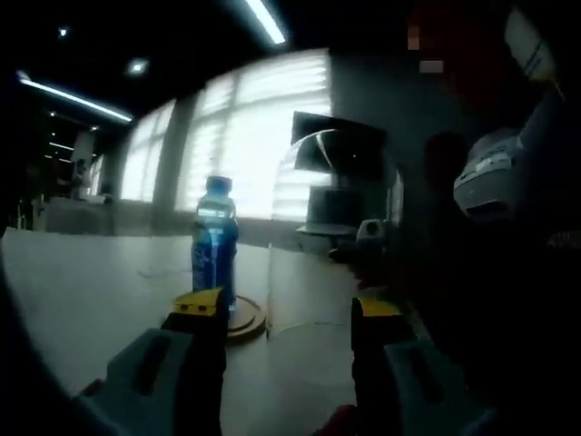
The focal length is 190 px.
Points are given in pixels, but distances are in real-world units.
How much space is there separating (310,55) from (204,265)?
2285 millimetres

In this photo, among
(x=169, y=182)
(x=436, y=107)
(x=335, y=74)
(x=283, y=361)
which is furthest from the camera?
(x=169, y=182)

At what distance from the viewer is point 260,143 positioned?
5.512 feet

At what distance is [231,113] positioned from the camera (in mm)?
1859

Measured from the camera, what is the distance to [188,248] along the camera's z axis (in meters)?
0.779

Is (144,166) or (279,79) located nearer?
(279,79)

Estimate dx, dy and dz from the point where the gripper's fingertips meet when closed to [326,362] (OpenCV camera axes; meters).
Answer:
(0.041, 0.138, 0.057)

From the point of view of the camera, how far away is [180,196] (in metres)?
1.986

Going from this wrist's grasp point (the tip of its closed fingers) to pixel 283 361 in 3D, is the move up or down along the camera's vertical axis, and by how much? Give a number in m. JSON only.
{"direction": "down", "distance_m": 0.134}

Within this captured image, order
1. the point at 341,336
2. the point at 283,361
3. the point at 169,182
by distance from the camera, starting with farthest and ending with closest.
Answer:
the point at 169,182
the point at 341,336
the point at 283,361

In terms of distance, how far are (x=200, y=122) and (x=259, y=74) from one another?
3.094ft

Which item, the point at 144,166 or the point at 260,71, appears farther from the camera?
the point at 144,166

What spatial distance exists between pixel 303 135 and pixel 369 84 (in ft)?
3.259

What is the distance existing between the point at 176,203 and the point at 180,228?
0.307 meters

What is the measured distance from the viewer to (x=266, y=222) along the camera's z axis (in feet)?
5.203

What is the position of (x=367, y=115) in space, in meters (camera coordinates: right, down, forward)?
(0.589, -0.782, 1.356)

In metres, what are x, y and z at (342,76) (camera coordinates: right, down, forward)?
(0.451, -1.280, 1.461)

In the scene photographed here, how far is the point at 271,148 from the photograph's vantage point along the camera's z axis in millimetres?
1633

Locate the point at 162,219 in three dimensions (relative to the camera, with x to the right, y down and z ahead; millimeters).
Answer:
(-1750, 107, 2078)

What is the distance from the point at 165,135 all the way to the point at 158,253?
2.595 meters

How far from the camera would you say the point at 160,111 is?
2.475 m

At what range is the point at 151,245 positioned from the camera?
0.666 m

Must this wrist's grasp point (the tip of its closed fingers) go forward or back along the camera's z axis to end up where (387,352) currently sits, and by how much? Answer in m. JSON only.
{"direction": "back", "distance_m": 0.072}

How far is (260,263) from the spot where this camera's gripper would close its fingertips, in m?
0.602

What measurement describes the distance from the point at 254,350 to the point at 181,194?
88.16 inches

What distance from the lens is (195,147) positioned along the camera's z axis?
1.985 metres

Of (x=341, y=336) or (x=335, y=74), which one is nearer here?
(x=341, y=336)
